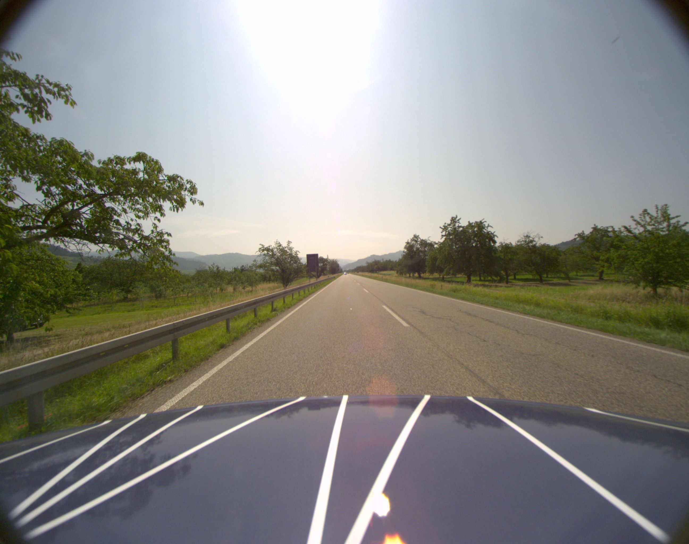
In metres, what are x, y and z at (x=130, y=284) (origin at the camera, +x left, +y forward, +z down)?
(53.72, 60.42, 2.47)

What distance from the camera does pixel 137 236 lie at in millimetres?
7447

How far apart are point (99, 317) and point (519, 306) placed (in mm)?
37804

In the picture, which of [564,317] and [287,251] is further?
[287,251]

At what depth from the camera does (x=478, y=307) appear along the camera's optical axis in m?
10.4

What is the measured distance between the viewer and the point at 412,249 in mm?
69290

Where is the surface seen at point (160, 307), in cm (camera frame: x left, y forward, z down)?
(2435, 3177, 435)

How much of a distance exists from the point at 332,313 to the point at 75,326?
2632 centimetres

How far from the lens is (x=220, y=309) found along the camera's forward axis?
990cm

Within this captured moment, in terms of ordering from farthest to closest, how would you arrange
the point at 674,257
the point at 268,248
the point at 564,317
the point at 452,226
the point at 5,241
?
the point at 452,226 → the point at 268,248 → the point at 674,257 → the point at 564,317 → the point at 5,241

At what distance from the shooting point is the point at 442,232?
39937mm

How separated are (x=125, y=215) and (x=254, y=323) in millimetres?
5363

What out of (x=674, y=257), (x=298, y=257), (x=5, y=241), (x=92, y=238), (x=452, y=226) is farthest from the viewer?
(x=452, y=226)

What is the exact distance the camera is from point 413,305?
37.3ft

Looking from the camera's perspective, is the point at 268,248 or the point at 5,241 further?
the point at 268,248

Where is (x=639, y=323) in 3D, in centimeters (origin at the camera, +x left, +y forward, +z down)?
(-814, 670, 134)

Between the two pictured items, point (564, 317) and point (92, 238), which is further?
point (564, 317)

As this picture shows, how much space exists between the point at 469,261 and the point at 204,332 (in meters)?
40.1

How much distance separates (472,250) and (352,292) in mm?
26085

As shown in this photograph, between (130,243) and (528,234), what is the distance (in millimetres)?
57221

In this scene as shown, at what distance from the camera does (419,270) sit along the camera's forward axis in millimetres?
64500

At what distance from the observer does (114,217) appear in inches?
258

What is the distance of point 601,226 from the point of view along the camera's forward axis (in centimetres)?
4801
